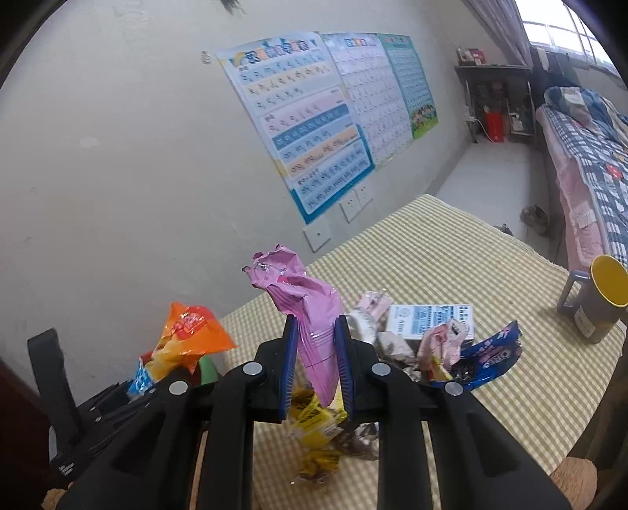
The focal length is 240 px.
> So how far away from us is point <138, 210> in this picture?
The camera is 42.7 cm from point <138, 210>.
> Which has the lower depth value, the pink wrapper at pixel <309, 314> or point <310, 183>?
The pink wrapper at pixel <309, 314>.
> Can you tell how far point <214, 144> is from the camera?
Around 49.8 cm.
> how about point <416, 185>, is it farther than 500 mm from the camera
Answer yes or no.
Yes.
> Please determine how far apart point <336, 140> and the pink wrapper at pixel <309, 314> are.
Around 74.8 cm, point to point.
